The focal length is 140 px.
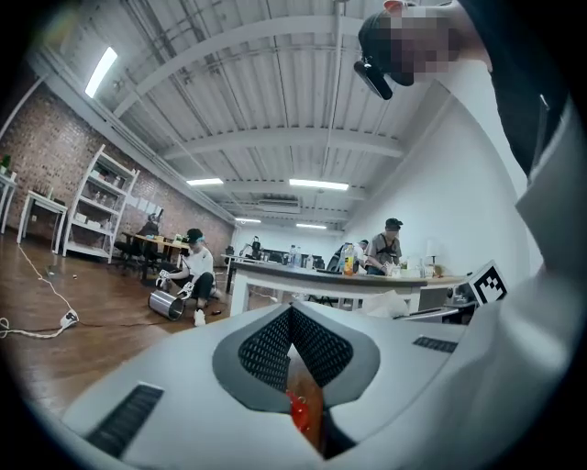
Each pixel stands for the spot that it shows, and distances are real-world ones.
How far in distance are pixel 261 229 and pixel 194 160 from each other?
3.269 metres

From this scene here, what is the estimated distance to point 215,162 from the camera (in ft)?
10.322

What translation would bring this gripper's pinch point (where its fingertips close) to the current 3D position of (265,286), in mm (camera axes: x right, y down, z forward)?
(-106, 161, 399)

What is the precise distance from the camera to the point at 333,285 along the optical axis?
483 mm

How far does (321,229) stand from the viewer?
4884 mm

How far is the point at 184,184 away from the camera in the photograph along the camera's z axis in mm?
3597

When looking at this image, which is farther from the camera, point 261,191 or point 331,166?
point 261,191

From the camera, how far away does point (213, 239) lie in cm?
540.2

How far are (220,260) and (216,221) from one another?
1.797 m

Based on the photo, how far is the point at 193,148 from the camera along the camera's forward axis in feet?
7.455

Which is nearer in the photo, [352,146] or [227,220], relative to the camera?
[352,146]

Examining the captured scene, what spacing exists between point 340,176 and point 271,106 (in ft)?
7.309

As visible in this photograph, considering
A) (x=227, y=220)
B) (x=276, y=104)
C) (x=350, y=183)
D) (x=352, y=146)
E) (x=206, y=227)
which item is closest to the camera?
(x=276, y=104)

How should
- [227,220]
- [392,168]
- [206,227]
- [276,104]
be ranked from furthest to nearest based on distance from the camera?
[227,220]
[206,227]
[392,168]
[276,104]

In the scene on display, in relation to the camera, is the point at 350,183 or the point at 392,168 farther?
the point at 350,183

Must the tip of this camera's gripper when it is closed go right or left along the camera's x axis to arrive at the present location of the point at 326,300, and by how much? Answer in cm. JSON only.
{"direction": "right", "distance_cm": 44.7}

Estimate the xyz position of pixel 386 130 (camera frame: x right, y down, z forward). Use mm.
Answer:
(1618, -1707, 1752)

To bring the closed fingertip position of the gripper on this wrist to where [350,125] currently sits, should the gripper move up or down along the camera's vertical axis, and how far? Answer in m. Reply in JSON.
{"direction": "up", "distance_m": 1.815}

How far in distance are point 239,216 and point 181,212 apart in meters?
2.230

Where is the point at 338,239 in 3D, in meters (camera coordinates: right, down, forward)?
(1.739, 0.273, 4.846)

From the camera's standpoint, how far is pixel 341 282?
47.1 cm

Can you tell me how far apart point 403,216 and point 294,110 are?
2.530 metres

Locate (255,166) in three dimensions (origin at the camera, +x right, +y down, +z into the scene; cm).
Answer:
(-89.4, -164.4, 325.3)

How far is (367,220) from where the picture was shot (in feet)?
11.598

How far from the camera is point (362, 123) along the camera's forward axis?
1.765 meters

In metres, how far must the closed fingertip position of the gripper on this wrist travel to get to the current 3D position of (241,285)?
0.476

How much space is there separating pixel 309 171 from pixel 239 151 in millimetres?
1694
